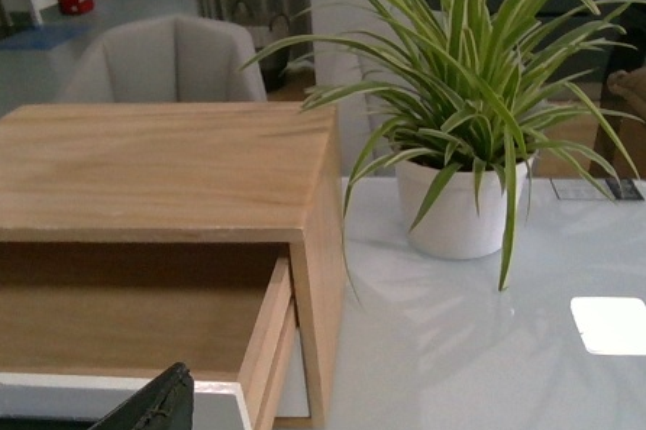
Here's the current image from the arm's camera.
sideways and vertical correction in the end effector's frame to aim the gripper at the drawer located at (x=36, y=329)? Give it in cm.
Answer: 27.1 cm left, 19.3 cm down
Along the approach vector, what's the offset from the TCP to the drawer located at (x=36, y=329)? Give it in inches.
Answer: roughly 10.7 in
